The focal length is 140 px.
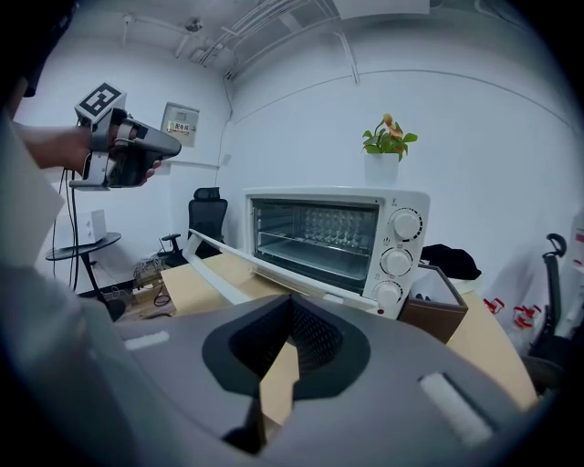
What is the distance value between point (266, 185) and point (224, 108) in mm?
1511

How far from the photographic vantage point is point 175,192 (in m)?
1.374

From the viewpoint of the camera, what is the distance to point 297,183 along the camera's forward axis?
3.965 ft

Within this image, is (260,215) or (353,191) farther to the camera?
(260,215)

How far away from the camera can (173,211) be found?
1.396 metres

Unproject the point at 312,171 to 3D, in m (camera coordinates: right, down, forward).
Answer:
(0.173, -0.490, 1.107)

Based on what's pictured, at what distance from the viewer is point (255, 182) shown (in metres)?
1.499

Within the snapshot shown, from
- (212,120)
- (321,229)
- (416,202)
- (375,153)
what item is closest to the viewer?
(416,202)

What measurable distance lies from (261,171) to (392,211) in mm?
1465

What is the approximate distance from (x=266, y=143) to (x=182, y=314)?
1570mm

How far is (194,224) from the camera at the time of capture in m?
1.438

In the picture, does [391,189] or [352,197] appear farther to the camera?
[352,197]

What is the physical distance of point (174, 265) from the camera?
1027 mm

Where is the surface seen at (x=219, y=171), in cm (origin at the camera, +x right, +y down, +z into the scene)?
(-101.2, -79.8, 172.0)

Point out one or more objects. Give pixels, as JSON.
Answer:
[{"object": "door", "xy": [213, 254]}]

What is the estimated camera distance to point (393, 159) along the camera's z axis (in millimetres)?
199

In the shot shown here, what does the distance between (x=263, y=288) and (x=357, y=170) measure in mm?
979

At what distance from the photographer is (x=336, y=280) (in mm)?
291
